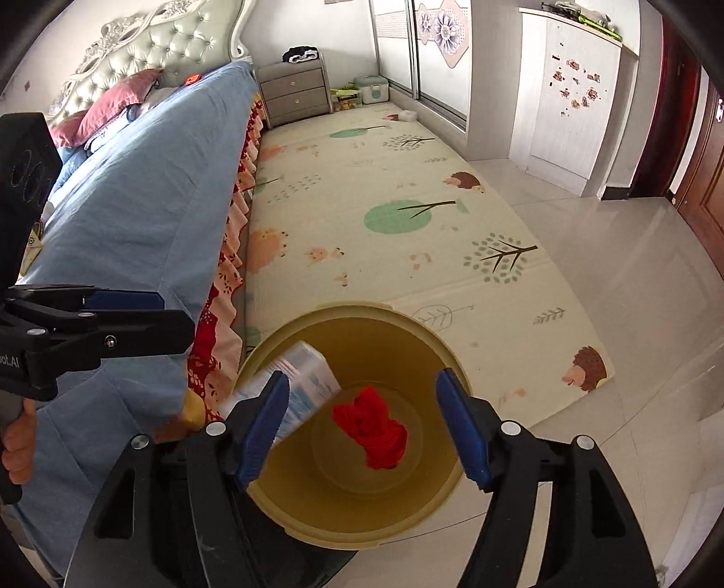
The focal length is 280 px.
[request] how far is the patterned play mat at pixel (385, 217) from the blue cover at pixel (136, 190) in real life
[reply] 679 millimeters.
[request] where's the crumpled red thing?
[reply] inside the yellowish bin
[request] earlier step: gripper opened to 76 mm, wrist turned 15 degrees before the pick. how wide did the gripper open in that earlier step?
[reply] it opened to 76 mm.
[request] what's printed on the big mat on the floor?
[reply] it has cartoon trees, leaves and little animals like hedgehogs on a cream background.
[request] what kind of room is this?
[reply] a bedroom with a shiny tiled floor
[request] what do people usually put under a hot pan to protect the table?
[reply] a trivet or heat mat
